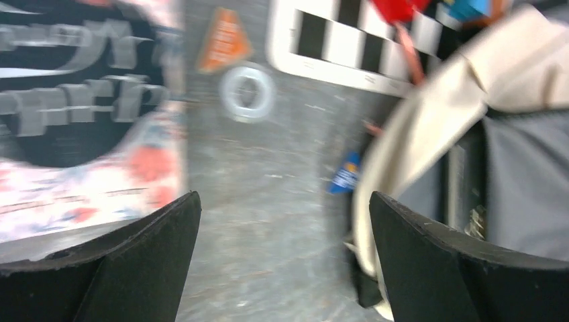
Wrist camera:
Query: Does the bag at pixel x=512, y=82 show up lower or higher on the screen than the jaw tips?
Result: Higher
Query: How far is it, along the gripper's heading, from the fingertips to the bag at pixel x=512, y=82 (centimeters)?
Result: 19.5 centimeters
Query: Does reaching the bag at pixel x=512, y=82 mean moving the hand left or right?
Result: Right
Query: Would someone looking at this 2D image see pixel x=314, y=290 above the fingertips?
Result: No
